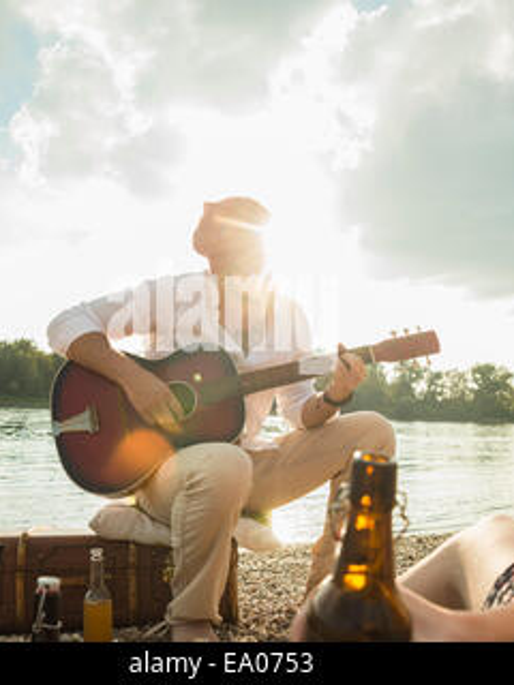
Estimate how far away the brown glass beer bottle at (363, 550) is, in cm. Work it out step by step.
Endpoints: (360, 453), (360, 641)
Actual size ≈ 22.7 cm
Size in pixels = 641 − 453 = 188 px
Focal length ≈ 640 px
Depth = focal length × actual size / size in pixels = 640 × 22.7 / 188 = 77.3 cm
